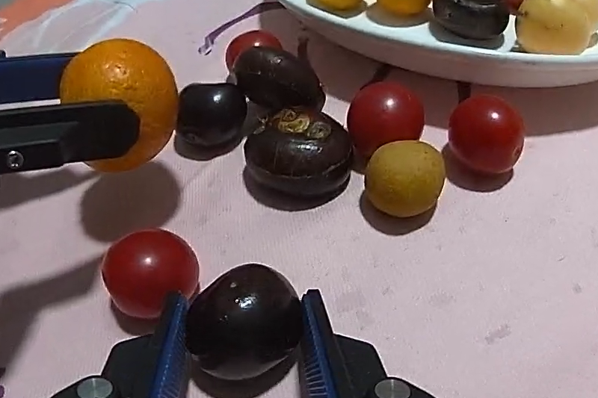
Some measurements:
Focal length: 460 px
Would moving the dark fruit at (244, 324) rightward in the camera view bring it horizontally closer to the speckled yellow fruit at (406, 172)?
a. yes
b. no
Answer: a
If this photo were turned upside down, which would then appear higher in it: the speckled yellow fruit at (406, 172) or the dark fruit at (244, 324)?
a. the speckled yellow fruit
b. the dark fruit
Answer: b
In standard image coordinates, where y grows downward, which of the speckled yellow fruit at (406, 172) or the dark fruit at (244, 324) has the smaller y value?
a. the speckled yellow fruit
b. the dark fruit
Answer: a
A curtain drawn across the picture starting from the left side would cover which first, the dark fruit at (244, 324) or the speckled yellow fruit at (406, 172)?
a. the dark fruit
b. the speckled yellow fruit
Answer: a
